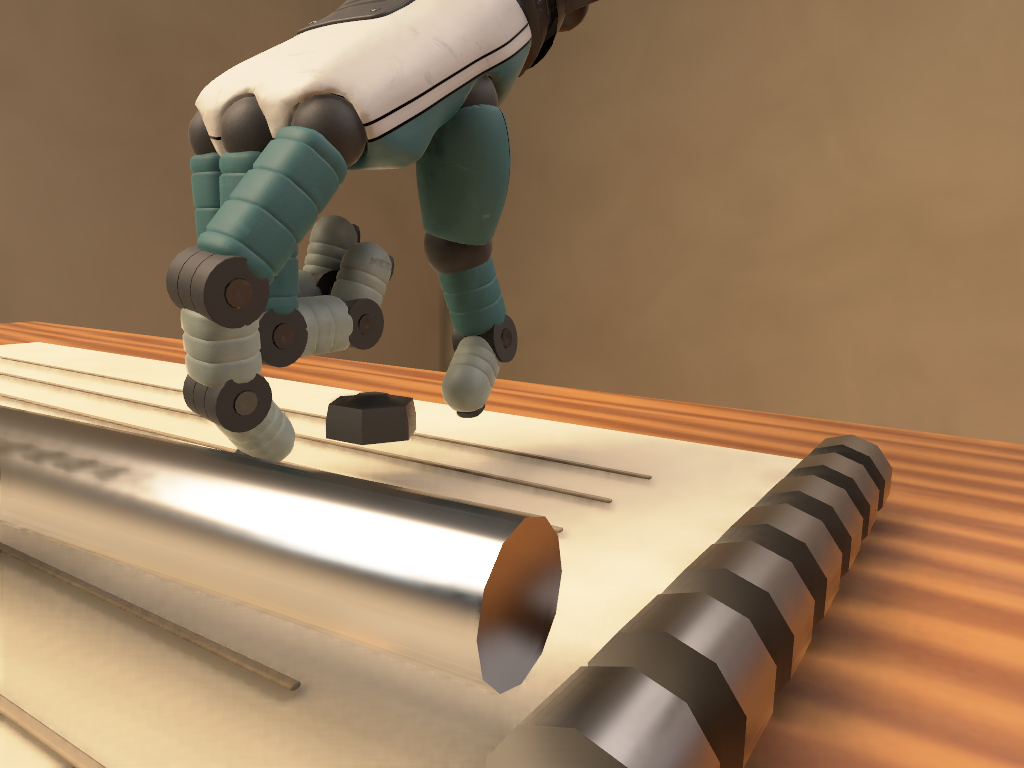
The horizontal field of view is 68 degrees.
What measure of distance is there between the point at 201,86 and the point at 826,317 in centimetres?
194.8

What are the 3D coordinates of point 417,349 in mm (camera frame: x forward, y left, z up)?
(3004, 377, 138)

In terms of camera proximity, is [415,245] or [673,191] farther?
[415,245]

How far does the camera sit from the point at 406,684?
122 millimetres

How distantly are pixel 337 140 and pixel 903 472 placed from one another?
0.792ft

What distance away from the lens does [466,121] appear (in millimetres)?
212

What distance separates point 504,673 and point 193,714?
5.4 centimetres

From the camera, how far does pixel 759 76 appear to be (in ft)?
7.632

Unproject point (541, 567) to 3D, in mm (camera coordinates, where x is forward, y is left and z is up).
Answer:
(98, -4, -24)

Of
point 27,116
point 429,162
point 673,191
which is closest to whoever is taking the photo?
point 429,162

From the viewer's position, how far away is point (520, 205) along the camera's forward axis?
2.855 metres

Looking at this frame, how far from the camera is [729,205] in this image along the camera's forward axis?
2427mm

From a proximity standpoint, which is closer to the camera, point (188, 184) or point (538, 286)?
point (188, 184)

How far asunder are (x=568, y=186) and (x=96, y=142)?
1.511 m

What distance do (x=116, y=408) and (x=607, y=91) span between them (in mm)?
2545

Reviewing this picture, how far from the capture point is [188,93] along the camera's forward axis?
2.074m

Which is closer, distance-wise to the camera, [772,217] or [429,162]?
[429,162]

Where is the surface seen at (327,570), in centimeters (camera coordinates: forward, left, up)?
(9.6, 2.3, -2.4)

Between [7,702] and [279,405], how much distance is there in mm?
234

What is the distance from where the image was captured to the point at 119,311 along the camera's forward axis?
1.978 m

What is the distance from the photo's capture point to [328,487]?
0.105m

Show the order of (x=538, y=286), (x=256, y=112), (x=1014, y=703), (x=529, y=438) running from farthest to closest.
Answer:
(x=538, y=286) > (x=529, y=438) > (x=256, y=112) > (x=1014, y=703)

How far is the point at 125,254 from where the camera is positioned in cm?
197.5
